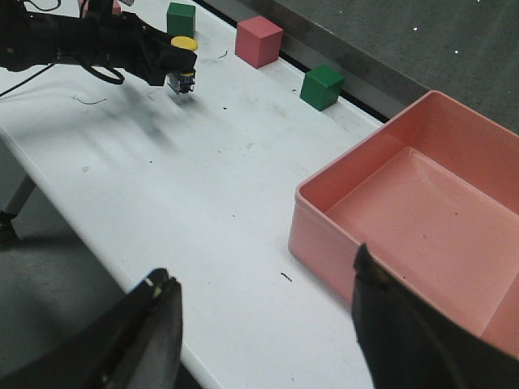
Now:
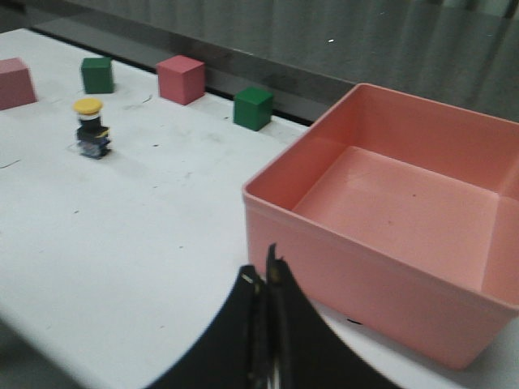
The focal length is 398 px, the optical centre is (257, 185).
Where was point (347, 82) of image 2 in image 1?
[420, 85]
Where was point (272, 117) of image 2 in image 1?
[337, 98]
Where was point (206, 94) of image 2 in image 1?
[279, 59]
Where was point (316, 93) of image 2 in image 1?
[387, 87]
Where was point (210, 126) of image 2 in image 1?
[277, 96]
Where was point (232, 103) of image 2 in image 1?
[302, 75]
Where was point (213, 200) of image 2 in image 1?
[268, 176]
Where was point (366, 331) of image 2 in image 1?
hidden
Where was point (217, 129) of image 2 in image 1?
[283, 101]
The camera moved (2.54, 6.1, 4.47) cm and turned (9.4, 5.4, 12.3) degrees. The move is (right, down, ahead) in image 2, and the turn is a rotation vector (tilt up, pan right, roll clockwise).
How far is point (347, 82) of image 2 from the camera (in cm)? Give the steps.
Match in image 1: (420, 85)
Lens distortion: small
Corrected for the turn = (420, 85) rotated by (-9.4, -5.4, -12.3) degrees = (357, 128)
Shift in y = 128 − 82 = 46 px
Pixels from centre = 128 − 185 = -57 px
Depth = (focal length × move down − pixels from centre × move ahead) / shift = (398 × 6.1 − (-57) × 4.47) / 46 = (2427.8 − (-254.79)) / 46 = 2682.59 / 46 = 58.3 cm
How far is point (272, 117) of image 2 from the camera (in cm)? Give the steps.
Match in image 1: (337, 98)
Lens distortion: small
Corrected for the turn = (337, 98) rotated by (-9.4, -5.4, -12.3) degrees = (285, 154)
Shift in y = 154 − 117 = 37 px
Pixels from centre = 154 − 185 = -31 px
Depth = (focal length × move down − pixels from centre × move ahead) / shift = (398 × 6.1 − (-31) × 4.47) / 37 = (2427.8 − (-138.57)) / 37 = 2566.37 / 37 = 69.4 cm
